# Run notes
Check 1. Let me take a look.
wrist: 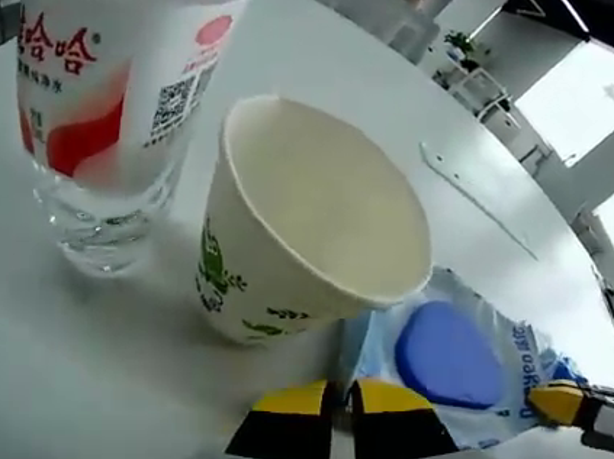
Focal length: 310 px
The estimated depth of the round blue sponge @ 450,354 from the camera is 16.1 centimetres.
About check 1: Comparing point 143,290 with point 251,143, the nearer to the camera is point 251,143.
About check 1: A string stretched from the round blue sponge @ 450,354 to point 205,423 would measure 14.3 centimetres.
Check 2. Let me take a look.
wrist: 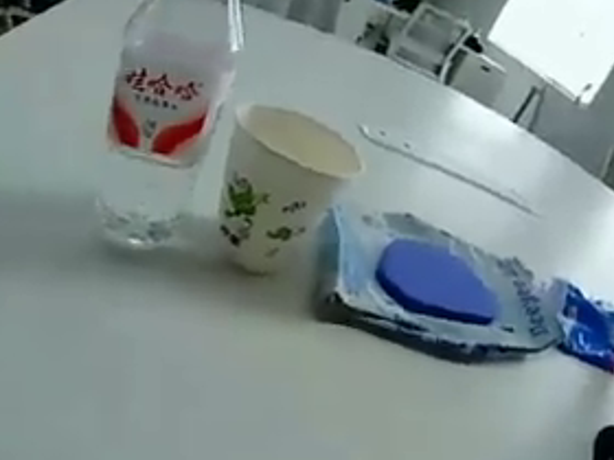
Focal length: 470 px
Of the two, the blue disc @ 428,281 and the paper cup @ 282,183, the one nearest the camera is the paper cup.
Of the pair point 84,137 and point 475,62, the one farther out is point 475,62.
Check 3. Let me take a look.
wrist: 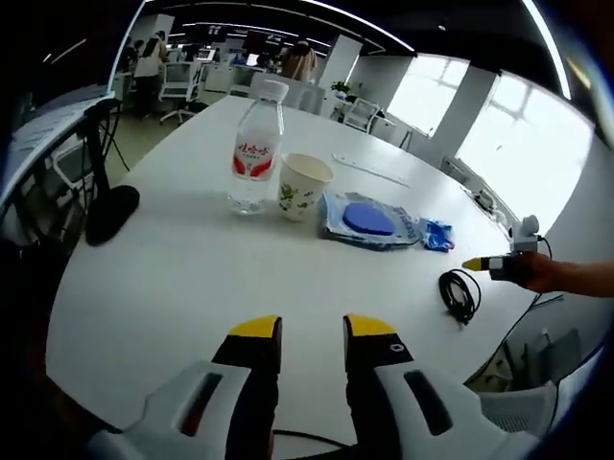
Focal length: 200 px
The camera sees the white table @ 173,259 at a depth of 18.1 centimetres.
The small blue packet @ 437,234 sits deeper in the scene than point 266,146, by 22.1 centimetres.
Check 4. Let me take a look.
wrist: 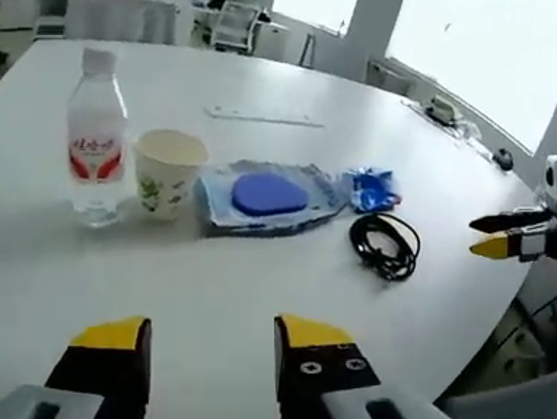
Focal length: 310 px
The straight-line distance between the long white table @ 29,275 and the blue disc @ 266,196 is 28.1 centimetres.
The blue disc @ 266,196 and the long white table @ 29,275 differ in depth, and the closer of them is the long white table.
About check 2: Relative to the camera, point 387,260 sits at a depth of 31.5 centimetres.
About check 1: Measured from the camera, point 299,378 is 12.7 centimetres away.
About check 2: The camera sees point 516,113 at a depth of 351.1 centimetres.
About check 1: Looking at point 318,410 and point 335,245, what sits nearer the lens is point 318,410.
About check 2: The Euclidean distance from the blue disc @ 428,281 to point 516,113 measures 374.9 centimetres.
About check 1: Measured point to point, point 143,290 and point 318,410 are 8.6 centimetres apart.
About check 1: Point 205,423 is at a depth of 9.7 centimetres.
